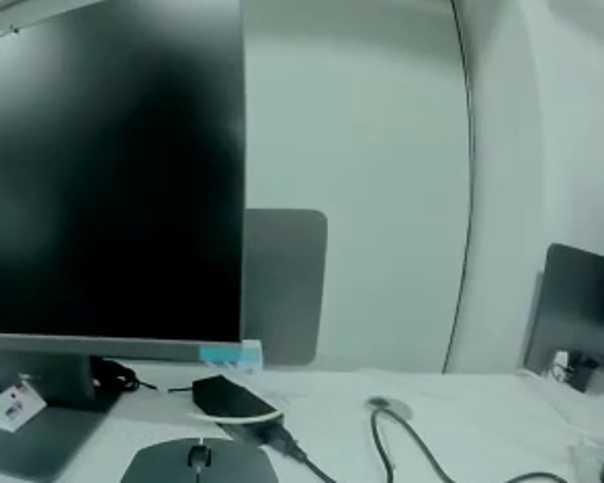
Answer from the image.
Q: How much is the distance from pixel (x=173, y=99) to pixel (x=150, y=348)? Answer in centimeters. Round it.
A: ~19 centimeters
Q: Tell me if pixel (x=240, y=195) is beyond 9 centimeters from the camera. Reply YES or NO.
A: YES
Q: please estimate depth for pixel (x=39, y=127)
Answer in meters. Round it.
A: ~0.20 meters
